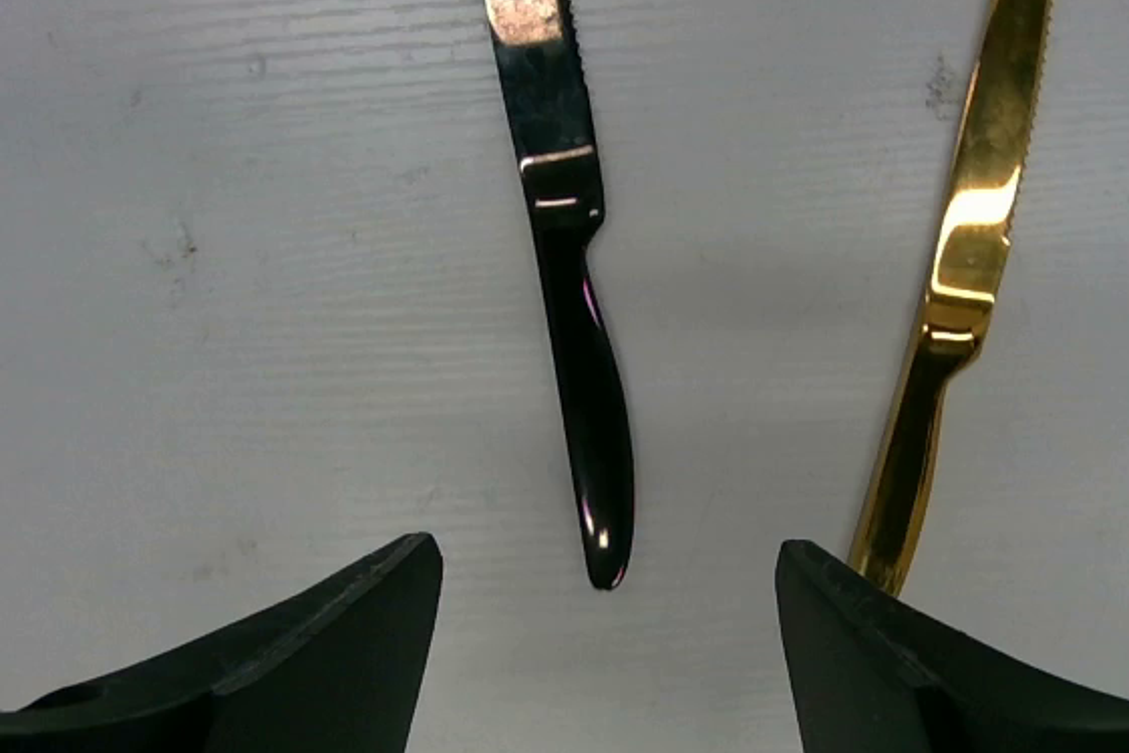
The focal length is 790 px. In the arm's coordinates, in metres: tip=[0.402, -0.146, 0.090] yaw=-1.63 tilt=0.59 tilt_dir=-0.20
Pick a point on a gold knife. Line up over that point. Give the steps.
Gold knife: at (973, 248)
Going straight down, the gripper lands at: (593, 451)
Gap right in the picture: about 0.098 m
Gap up in the picture: about 0.054 m
Picture right, in the arm's axes = (cos(yaw), sin(yaw)) = (cos(-1.63), sin(-1.63)) = (-0.059, -0.998)
Picture up, in the arm's axes = (-sin(yaw), cos(yaw)) = (0.998, -0.059)
Move = gap right * picture right + gap up * picture up = 0.098 * (-0.059, -0.998) + 0.054 * (0.998, -0.059) = (0.048, -0.101) m
Target = tip + move = (0.402, -0.146) + (0.048, -0.101) = (0.450, -0.247) m
Distance to move = sqrt(0.048^2 + (-0.101)^2) = 0.112 m
Lined up before moving (within 0.02 m)? 0.112 >= 0.02, so no
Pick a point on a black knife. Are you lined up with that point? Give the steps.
Black knife: at (530, 17)
Going straight down, the gripper lands at: (593, 451)
Gap right in the picture: about -0.014 m
Gap up in the picture: about 0.104 m
Picture right, in the arm's axes = (cos(yaw), sin(yaw)) = (cos(-1.63), sin(-1.63)) = (-0.059, -0.998)
Picture up, in the arm's axes = (-sin(yaw), cos(yaw)) = (0.998, -0.059)
Move = gap right * picture right + gap up * picture up = -0.014 * (-0.059, -0.998) + 0.104 * (0.998, -0.059) = (0.105, 0.008) m
Target = tip + move = (0.402, -0.146) + (0.105, 0.008) = (0.507, -0.138) m
Distance to move = sqrt(0.105^2 + 0.008^2) = 0.105 m
Lined up (within 0.02 m)? 0.105 >= 0.02, so no
